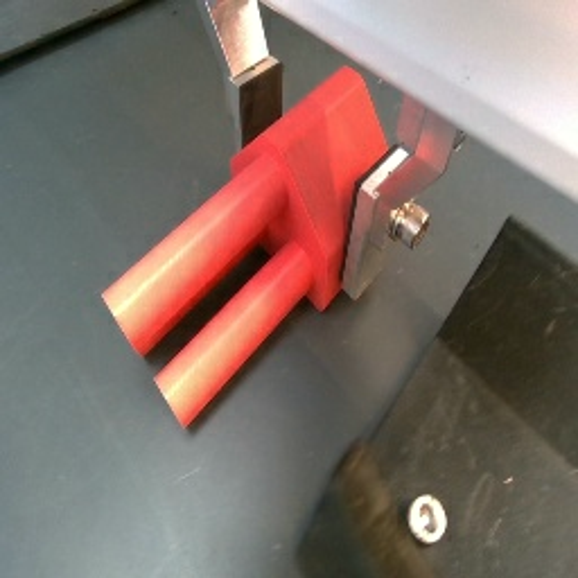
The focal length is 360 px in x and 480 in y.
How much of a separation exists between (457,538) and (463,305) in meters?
0.06

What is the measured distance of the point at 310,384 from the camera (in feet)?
0.42

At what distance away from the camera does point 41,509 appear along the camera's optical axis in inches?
4.28

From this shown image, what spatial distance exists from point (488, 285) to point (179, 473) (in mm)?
115

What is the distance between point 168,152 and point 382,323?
124mm

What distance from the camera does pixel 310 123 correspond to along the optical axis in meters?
0.12

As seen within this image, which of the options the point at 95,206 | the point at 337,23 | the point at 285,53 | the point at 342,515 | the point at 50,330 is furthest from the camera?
the point at 285,53

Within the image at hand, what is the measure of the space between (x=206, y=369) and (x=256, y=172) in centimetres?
5.2

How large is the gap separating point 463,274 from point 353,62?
129 mm

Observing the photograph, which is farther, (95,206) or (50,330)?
(95,206)

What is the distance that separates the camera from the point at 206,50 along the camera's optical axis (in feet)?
0.74

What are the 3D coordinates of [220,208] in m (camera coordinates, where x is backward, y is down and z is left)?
(-0.115, -0.020, 0.020)

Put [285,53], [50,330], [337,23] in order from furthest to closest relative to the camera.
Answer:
1. [285,53]
2. [50,330]
3. [337,23]

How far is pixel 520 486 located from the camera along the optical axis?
110 millimetres

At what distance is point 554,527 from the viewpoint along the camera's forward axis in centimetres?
10.5

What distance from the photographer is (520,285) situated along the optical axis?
0.383ft

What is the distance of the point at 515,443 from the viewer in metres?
0.12

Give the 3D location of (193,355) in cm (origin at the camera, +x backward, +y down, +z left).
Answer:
(-11.4, 1.6, 2.9)

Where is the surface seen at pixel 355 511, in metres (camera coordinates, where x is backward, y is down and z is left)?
(-0.106, 0.050, -0.022)

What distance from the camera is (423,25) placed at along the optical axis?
0.212 feet

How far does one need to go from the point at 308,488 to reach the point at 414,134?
0.289 feet

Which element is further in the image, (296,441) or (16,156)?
(16,156)

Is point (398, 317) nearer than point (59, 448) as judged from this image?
No
